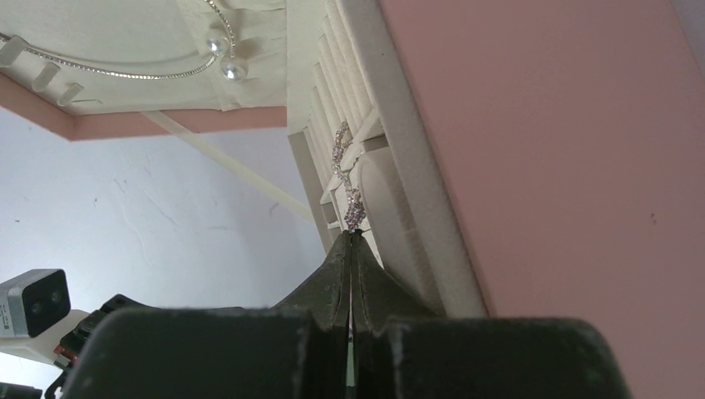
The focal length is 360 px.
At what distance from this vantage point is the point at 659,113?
0.280ft

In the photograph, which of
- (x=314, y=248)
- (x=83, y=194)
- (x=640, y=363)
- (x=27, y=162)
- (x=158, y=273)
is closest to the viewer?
(x=640, y=363)

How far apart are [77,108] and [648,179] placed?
326 mm

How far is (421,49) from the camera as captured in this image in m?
0.077

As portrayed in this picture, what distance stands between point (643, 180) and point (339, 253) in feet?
0.271

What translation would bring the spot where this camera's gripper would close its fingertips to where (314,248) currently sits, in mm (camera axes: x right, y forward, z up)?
(-78, 548, -77)

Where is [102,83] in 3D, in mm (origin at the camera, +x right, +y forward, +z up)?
(-164, 230, 76)

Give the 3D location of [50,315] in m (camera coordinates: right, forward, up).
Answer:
(-0.241, 0.280, -0.091)

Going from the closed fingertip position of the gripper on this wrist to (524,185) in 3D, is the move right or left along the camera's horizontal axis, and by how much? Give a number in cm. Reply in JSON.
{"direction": "right", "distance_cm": 3.8}

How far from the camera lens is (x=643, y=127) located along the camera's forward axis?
0.084 metres

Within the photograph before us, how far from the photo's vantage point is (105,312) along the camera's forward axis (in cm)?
29.6

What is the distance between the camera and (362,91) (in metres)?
0.137

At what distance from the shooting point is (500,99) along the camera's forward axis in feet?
0.256

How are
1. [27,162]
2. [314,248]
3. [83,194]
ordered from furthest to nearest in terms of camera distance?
[314,248] → [83,194] → [27,162]

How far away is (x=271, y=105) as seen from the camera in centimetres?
29.1

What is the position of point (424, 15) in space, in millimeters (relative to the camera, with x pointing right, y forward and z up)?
(15, 78, 40)

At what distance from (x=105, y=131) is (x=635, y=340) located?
0.329 metres

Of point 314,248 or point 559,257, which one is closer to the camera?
point 559,257

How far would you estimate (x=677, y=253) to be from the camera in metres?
0.081

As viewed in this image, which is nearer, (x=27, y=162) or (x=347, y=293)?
(x=347, y=293)

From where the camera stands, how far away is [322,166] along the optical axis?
0.917ft

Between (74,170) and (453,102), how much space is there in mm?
561

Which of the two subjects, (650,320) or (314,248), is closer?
(650,320)

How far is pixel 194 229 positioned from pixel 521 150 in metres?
0.591

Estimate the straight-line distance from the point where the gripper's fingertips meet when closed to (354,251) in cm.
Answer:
3.1

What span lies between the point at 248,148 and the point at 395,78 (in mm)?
489

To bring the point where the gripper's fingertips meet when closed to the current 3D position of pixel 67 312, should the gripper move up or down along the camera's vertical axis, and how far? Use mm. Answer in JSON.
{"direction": "down", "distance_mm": 78}
